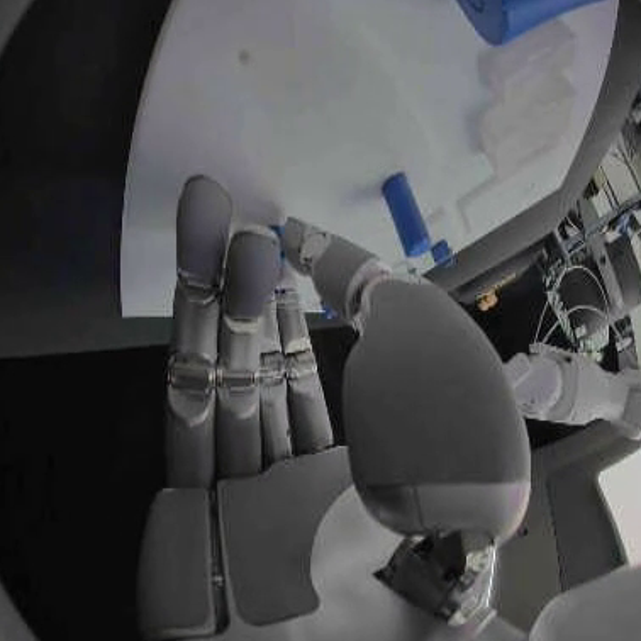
> Looking at this photo, what's the depth of the blue peg near (407, 216)? A rough figure will do.
roughly 11 cm
> Please identify which of pixel (375, 231) and pixel (260, 182) is nearest the camera.
pixel (260, 182)
> What's the length of the vector from the blue peg near (407, 216) to pixel (260, 182)? A rough figure will do.
roughly 8 cm
> How far from pixel (482, 167) is pixel (453, 83)? A rough figure will do.
roughly 9 cm
